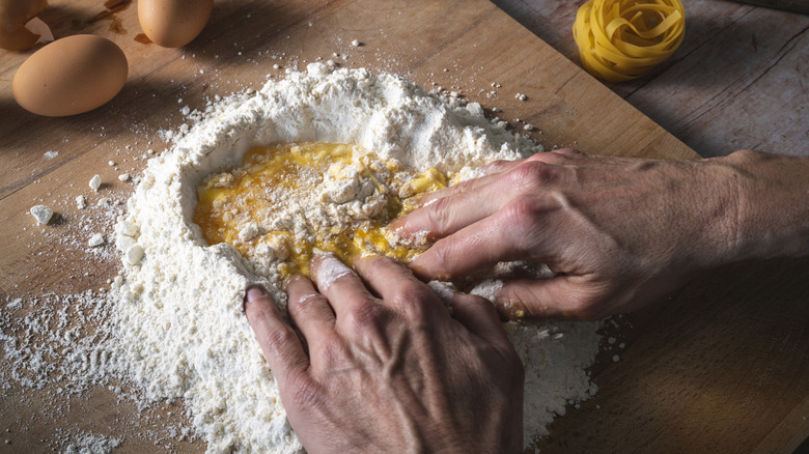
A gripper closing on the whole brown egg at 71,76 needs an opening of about 3.7cm.
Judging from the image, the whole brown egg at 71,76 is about 5.7cm long.
